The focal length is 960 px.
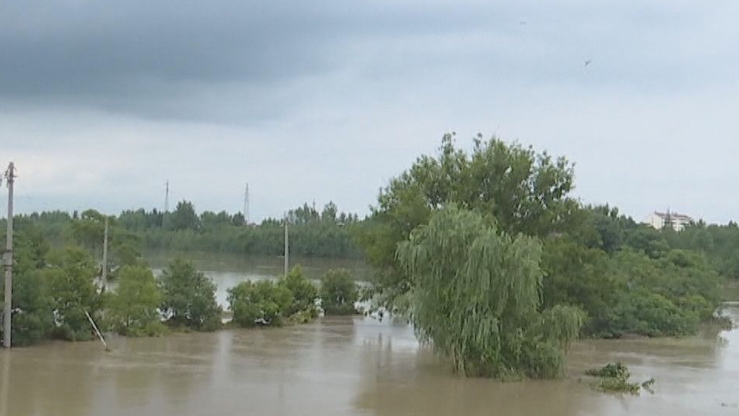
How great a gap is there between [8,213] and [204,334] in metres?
10.7

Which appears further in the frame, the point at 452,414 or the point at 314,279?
the point at 314,279

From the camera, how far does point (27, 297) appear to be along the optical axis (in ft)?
115

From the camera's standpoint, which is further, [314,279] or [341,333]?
[314,279]

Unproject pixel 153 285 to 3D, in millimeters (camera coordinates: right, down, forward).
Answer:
(-8443, 3091, 39594)

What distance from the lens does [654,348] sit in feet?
125

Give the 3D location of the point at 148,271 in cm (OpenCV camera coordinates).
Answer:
(-866, 254, 3966)

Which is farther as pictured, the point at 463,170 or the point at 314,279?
the point at 314,279

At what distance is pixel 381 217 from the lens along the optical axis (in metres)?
37.7

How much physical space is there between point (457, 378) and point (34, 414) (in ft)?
37.2

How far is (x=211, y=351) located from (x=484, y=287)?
39.9 ft

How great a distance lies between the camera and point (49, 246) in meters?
54.4

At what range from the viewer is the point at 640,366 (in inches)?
1280

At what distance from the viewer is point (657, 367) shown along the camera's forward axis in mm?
31933

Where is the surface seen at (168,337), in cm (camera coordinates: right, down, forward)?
(-778, 508, 3906)

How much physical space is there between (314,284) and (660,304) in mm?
17534

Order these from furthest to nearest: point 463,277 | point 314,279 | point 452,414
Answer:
point 314,279, point 463,277, point 452,414

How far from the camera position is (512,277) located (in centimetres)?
2744

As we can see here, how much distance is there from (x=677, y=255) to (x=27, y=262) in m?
34.0

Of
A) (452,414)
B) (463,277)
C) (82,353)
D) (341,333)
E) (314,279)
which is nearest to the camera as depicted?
(452,414)

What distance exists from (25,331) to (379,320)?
1478 cm

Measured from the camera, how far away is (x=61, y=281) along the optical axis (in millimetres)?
36756

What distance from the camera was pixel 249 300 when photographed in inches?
1695
